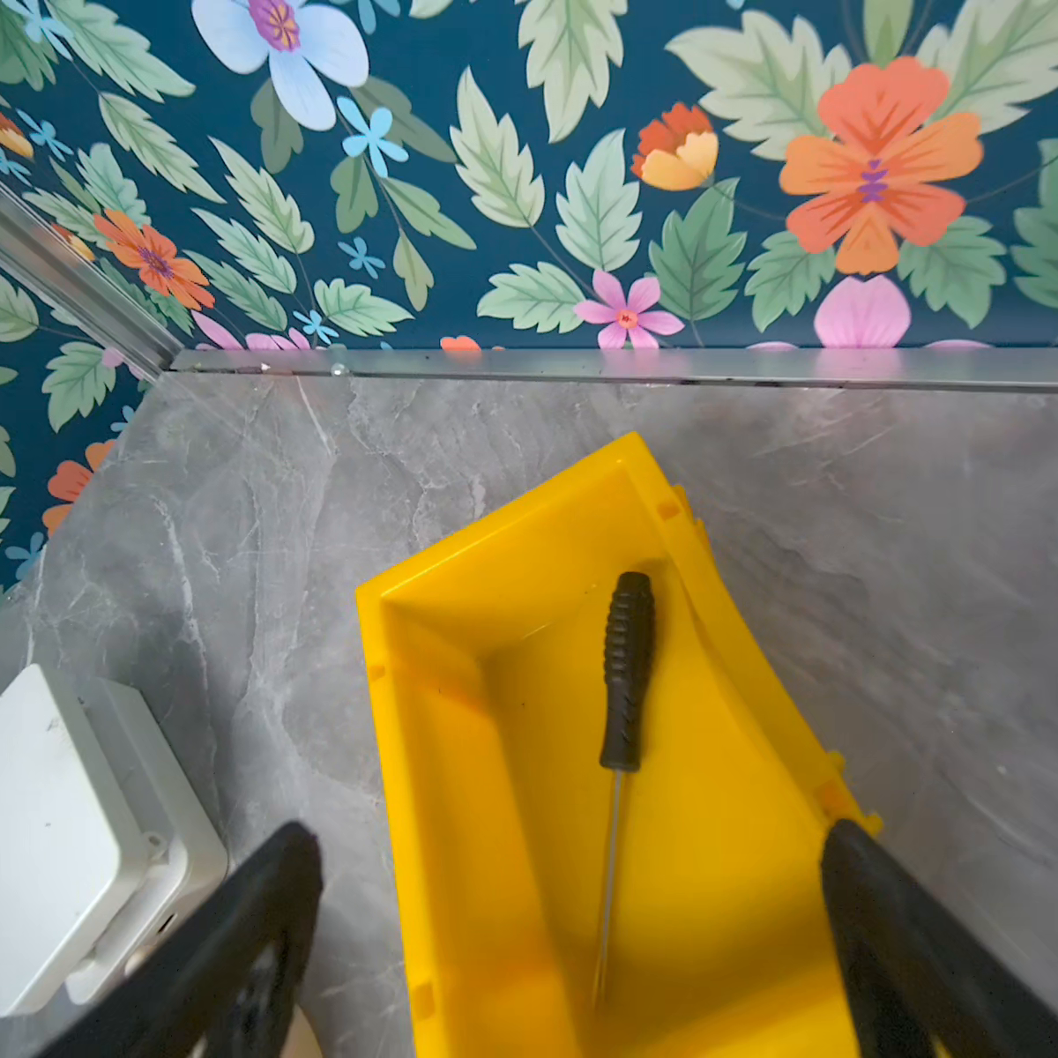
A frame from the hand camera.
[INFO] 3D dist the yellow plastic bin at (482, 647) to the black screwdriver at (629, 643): 0.069 m
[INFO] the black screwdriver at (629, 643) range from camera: 0.238 m
